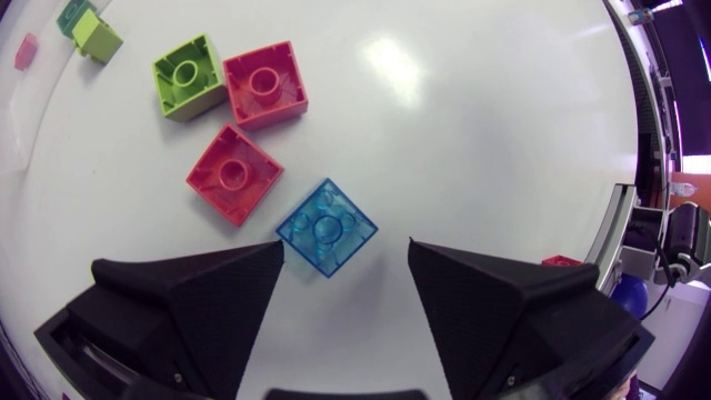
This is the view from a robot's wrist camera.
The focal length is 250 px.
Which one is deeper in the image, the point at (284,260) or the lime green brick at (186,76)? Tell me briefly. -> I think the point at (284,260).
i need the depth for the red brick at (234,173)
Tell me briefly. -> Its depth is about 10 centimetres.
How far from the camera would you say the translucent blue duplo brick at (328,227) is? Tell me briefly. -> The depth is 11 centimetres.
